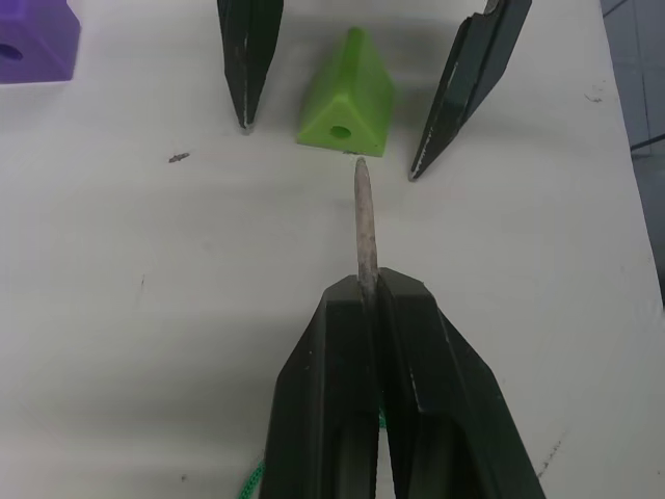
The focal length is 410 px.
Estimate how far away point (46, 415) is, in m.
0.12
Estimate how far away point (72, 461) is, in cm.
11.2
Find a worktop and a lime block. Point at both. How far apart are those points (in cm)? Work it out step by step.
Worktop: pixel (157, 313), depth: about 12.6 cm
Lime block: pixel (348, 96), depth: about 12.5 cm
Difference across the image: about 8.9 cm
Depth difference = 12.6 - 12.5 = 0.1 cm
Distance = sqrt(difference across the image^2 + depth difference^2) = sqrt(8.9^2 + 0.1^2) = 8.9 cm
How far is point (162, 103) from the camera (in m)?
0.15
